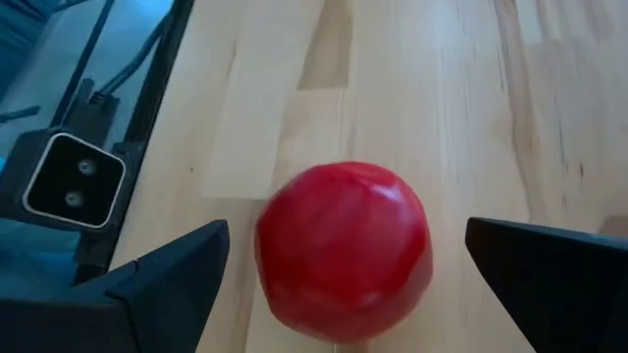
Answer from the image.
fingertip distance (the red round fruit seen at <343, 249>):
1.0 cm.
